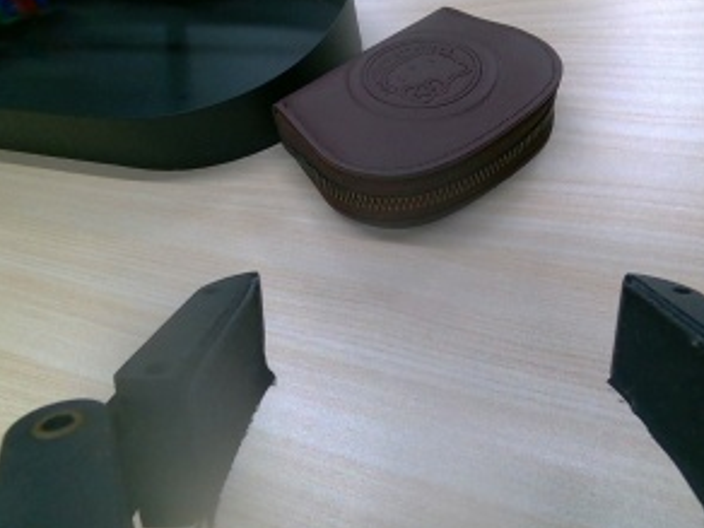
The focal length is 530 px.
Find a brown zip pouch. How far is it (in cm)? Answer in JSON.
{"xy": [413, 128], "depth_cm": 18.8}
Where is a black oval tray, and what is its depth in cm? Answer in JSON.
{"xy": [138, 78], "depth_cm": 28.4}
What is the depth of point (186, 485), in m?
0.071
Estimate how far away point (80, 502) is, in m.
0.051
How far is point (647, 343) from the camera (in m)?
0.089
